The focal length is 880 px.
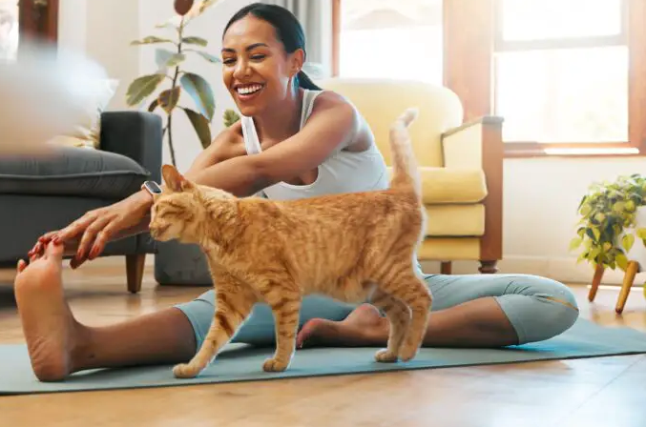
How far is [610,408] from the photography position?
4.28ft

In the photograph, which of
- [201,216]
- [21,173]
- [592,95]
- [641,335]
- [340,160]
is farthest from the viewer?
[592,95]

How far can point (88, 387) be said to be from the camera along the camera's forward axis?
4.55ft

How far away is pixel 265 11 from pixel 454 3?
10.7 feet

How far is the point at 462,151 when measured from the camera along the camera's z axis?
3.93 m

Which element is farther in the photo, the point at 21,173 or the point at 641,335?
the point at 21,173

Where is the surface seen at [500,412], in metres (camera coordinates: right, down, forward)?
(0.25, 0.28, 1.26)

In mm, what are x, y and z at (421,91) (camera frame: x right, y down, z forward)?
(482, -598, 4325)

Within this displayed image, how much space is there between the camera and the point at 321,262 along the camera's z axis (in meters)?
1.47

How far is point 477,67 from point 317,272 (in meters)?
3.43

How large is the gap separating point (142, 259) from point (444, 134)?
5.17 ft

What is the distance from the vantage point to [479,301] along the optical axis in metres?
1.85

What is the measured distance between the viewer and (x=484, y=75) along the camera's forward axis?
15.3 ft

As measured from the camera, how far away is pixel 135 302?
118 inches

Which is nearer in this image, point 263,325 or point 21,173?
point 263,325

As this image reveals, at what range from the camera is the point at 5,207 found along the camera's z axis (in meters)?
2.76

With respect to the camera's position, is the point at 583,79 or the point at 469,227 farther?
the point at 583,79

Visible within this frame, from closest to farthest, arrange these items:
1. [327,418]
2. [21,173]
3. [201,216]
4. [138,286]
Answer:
1. [327,418]
2. [201,216]
3. [21,173]
4. [138,286]

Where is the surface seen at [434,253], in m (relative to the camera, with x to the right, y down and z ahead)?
(0.47, 0.16, 3.71)

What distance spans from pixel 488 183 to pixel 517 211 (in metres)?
0.91

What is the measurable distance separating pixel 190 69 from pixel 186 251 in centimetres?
180

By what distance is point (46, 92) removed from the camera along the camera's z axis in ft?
0.67

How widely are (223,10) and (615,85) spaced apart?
88.4 inches
